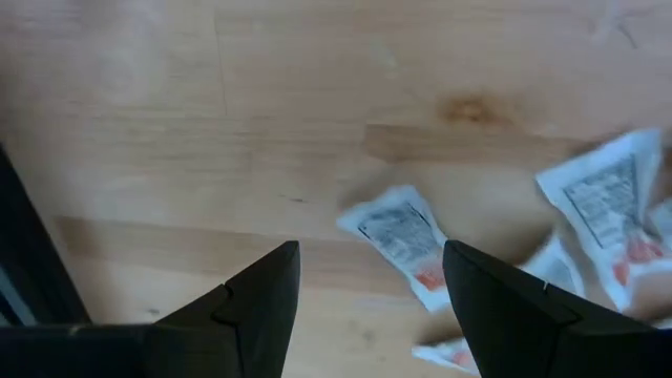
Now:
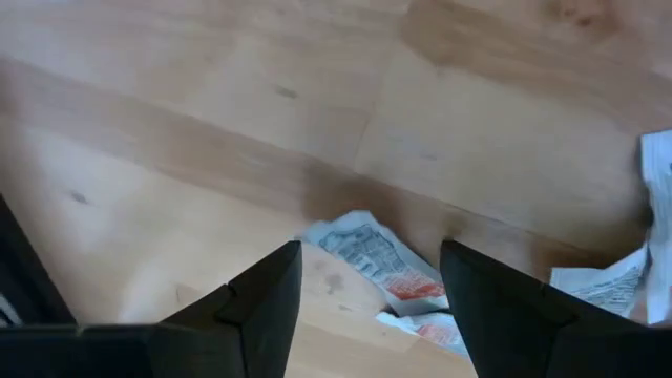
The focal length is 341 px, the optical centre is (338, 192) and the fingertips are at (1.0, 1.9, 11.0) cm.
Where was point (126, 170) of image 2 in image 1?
[185, 281]
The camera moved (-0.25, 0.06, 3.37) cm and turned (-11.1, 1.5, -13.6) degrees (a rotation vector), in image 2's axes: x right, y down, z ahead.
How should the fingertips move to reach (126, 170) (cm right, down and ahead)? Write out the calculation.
In image 1: (185, 281)
Lens distortion: small
Without the rotation = (185, 281) rotated by (11.1, -1.5, 13.6) degrees = (169, 176)
Parallax in x = 169 - 126 = 43 px
Pixels from centre = 169 - 338 = -169 px
Depth = (focal length * move right - pixels from centre * move ahead) / parallax = (341 * (-0.25) - (-169) * 3.37) / 43 = (-85.25 - (-569.53)) / 43 = 484.28 / 43 = 11.3 cm
Right of the camera = (x - centre x) * depth / focal length = (126 - 338) * 11.3 / 341 = -7.0 cm
Down from the camera = (y - centre y) * depth / focal length = (170 - 192) * 11.3 / 341 = -0.7 cm
From the fingertips = (right, down, depth) - fingertips = (-7.0, -0.7, 11.3) - (1.0, 1.9, 11.0) = (-8.0, -2.6, 0.3) cm
Would closing now pinch that exact spot? no
